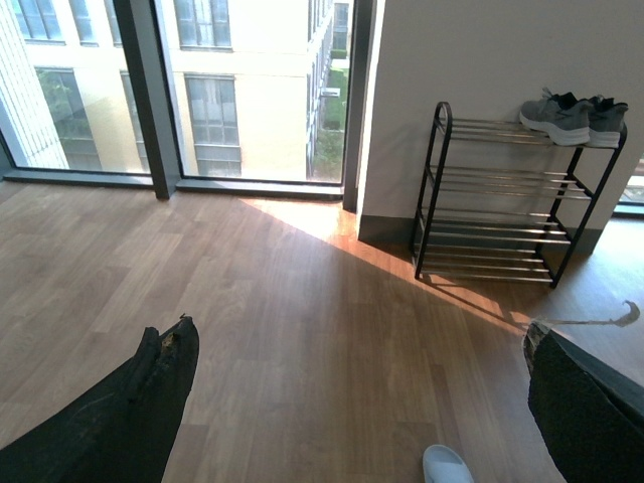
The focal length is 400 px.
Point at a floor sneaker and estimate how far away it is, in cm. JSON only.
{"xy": [559, 116], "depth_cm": 98.3}
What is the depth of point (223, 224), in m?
1.51
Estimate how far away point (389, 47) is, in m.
1.07
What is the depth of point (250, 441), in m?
0.80
